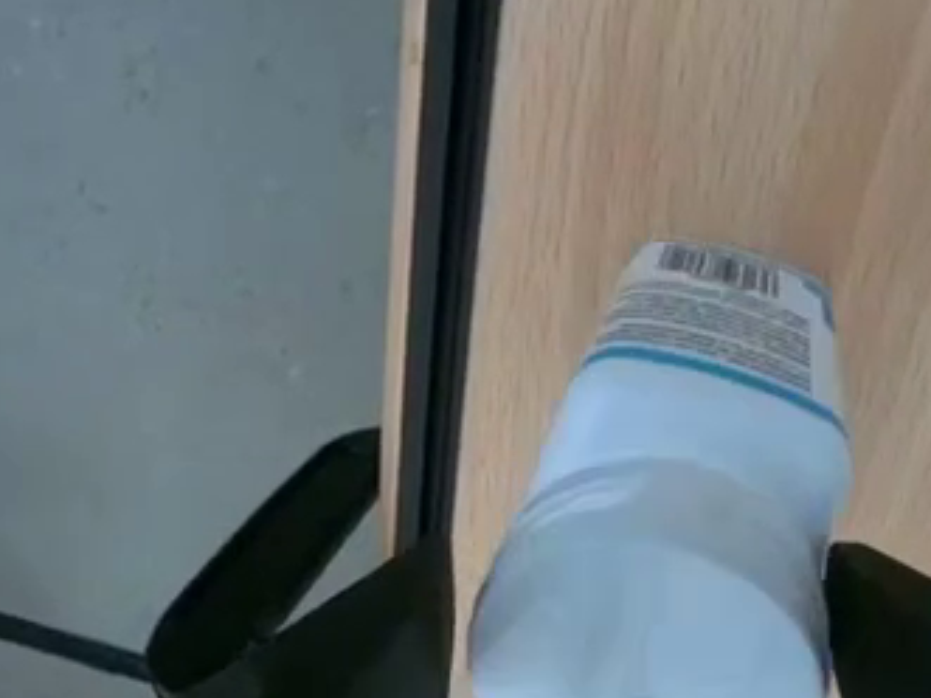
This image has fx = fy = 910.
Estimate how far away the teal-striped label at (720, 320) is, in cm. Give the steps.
Physical size: about 3.2 cm
Endpoints: (616, 293), (833, 350)
Size in the image = sqrt((833 - 616)^2 + (350 - 293)^2) = 224 px
Distance = focal length * physical size / size in the image = 910 * 3.2 / 224 = 13.0 cm
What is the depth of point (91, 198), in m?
1.219
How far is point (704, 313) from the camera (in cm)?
12.4
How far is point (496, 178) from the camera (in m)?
0.159
